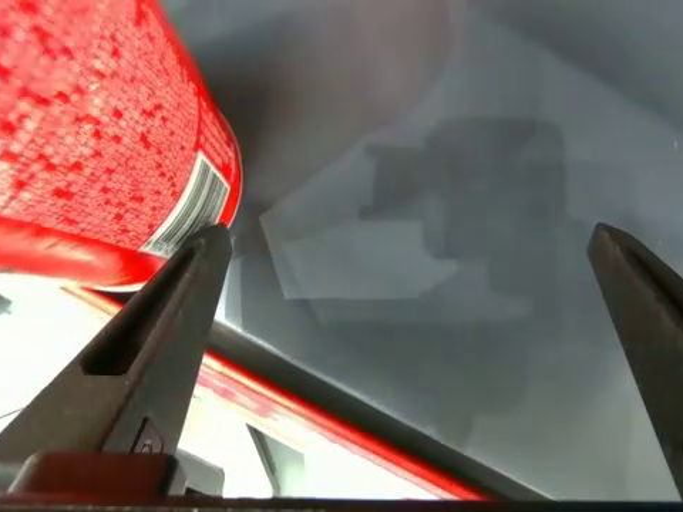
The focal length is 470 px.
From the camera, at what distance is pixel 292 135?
158mm

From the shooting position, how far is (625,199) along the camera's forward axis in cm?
16.4

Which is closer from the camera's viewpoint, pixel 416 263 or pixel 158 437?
pixel 158 437

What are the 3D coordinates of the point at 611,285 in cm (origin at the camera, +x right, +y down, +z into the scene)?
(6.8, 0.7, 11.4)

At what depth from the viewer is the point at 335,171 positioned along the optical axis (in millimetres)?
158

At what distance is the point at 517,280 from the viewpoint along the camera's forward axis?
15.7cm

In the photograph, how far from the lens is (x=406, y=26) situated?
0.167 m

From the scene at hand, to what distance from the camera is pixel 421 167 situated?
160mm

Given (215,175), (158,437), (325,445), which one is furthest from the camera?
(325,445)

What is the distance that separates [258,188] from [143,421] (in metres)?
0.088

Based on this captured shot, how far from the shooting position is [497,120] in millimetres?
164

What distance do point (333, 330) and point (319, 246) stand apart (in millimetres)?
27

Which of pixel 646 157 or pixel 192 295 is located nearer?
pixel 192 295

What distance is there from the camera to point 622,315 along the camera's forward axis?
0.357ft

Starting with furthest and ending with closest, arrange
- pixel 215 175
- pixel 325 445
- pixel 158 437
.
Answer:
1. pixel 325 445
2. pixel 215 175
3. pixel 158 437

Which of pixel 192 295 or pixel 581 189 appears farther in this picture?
pixel 581 189

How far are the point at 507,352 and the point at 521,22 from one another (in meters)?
0.121

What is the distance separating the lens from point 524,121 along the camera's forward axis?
0.165m

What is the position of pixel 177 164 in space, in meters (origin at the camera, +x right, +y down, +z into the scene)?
(-0.035, -0.020, 0.103)

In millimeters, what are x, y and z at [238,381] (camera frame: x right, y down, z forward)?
(-31, 38, 145)

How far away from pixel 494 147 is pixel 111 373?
0.444ft

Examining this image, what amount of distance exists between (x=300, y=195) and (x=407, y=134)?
4.3cm
